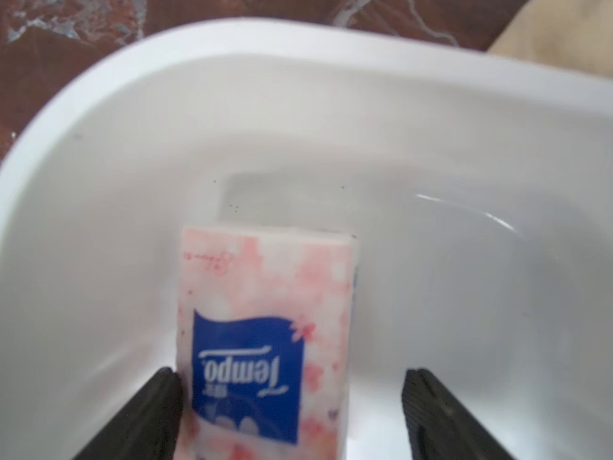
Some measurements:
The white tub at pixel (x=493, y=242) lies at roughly 108 mm from the camera.
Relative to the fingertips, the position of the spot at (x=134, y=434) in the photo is lower.
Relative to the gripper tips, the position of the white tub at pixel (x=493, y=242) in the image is higher.
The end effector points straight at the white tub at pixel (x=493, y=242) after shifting 69 mm to the right and 27 mm up.
